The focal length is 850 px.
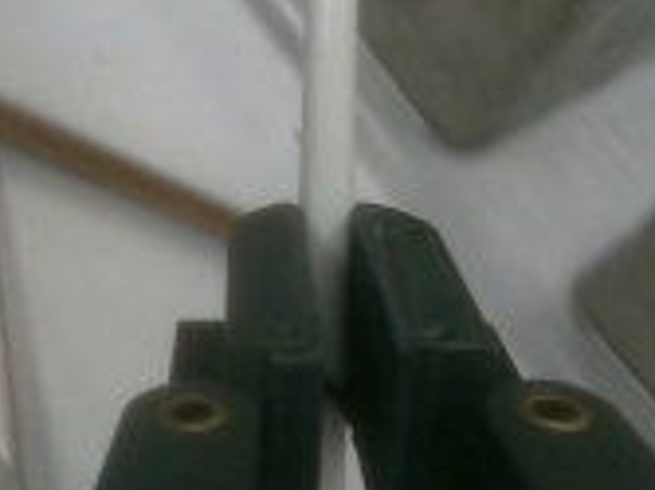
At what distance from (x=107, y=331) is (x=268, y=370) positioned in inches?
5.76

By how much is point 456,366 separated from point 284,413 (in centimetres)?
1.5

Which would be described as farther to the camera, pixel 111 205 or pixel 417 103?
pixel 417 103

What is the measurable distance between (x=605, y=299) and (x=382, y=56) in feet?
0.29

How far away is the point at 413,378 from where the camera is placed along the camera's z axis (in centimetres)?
7.3

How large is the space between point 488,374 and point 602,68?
0.18 m

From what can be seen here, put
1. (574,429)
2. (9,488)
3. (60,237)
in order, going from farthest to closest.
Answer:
1. (60,237)
2. (9,488)
3. (574,429)

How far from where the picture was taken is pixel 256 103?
23.8 centimetres

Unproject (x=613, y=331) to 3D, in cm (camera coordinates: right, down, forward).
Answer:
(7.1, 2.1, 22.1)

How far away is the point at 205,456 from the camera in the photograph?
0.204 ft

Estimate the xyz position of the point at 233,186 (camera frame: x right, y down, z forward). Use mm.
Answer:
(-26, -16, 228)

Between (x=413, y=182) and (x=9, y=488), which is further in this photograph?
(x=413, y=182)

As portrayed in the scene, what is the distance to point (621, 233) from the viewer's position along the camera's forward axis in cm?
24.2

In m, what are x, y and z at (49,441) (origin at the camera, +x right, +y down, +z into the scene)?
(-0.065, 0.046, 0.195)

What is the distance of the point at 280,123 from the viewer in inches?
9.34

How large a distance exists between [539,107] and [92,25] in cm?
12.8

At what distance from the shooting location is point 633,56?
25.0cm

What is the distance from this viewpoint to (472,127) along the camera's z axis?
0.23 meters

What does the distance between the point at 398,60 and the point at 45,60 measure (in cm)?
9.9

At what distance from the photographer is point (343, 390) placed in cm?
9.0

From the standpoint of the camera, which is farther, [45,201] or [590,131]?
[590,131]

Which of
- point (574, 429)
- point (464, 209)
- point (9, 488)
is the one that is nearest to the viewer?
point (574, 429)

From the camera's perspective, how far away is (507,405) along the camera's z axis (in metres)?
0.07
